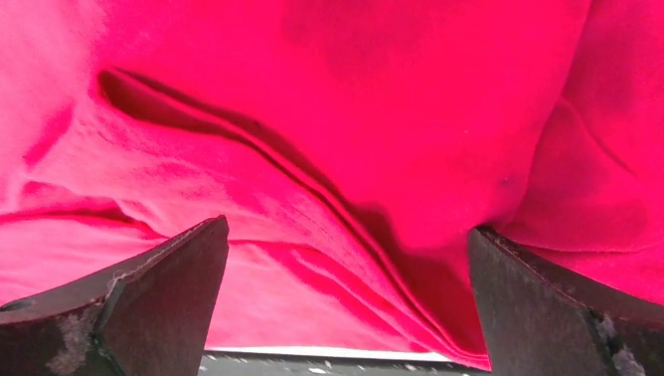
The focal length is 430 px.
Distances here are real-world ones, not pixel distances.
Going straight from the point at <362, 270> to the point at <114, 213> covers 13.4 cm.
In the real scene, the point at <415, 63> and the point at <210, 210> are separated by 10.6 cm, point to point.
From the lens, the point at <114, 213> is about 22.1 cm away.
Measured from the camera, the farther of the point at <43, 125> and the point at <362, 270> is the point at <43, 125>.
The point at <210, 210> sits 17.8 cm from the camera.
Measured point to point, the point at <43, 125> and the point at <160, 75> are 8.3 cm apart.
The camera sees the point at <213, 58> at a depth of 13.3 cm.
The camera's distance to the point at <160, 75> comes out to 14.5 cm.
